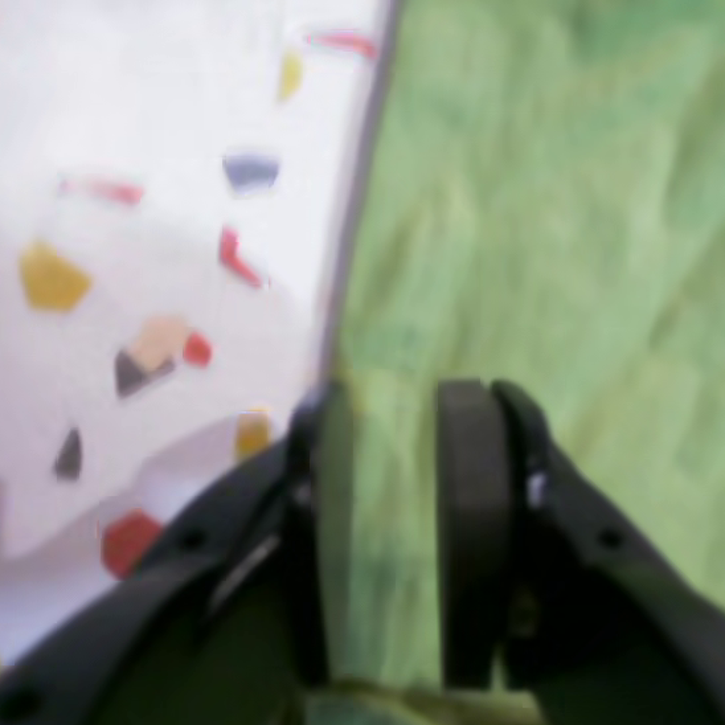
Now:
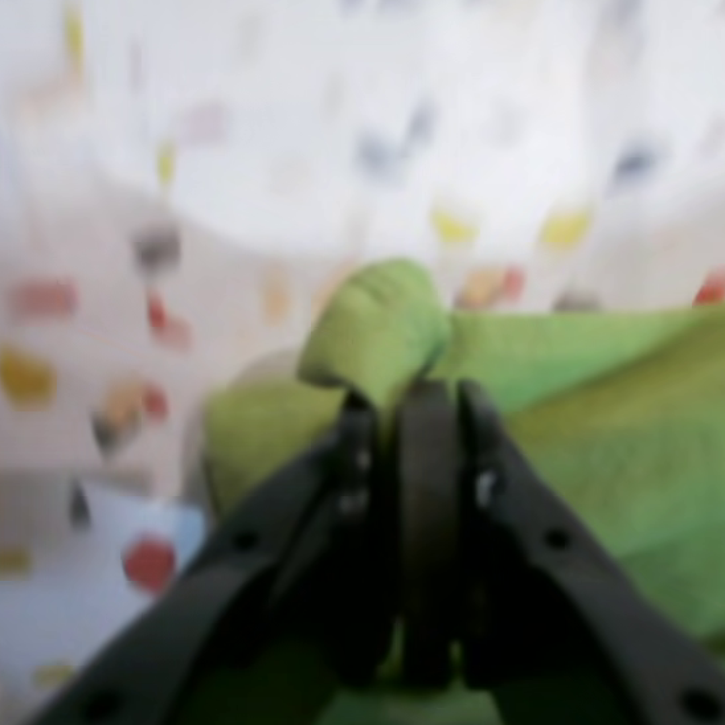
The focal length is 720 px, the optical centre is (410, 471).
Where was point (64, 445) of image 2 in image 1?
[76, 371]
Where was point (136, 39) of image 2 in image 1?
out of view
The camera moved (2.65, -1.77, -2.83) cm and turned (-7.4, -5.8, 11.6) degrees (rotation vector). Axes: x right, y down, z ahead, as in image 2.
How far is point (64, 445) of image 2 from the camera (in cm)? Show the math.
Same point in image 1: (76, 371)
Lens distortion: small
With the camera's turn undone = (76, 371) rotated by (7.4, 5.8, -11.6) degrees = (133, 342)
Parallax in y = 342 - 445 = -103 px
Pixels from centre = 342 - 471 = -129 px
Depth = (focal length × move down - pixels from centre × move ahead) / parallax = (720 × (-1.77) - (-129) × (-2.83)) / (-103) = (-1274.4 - 365.07) / (-103) = -1639.47 / (-103) = 15.9 cm
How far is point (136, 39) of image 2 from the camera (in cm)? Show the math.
Same point in image 1: out of view, so can't triangulate
Depth ≈ 14.6 cm
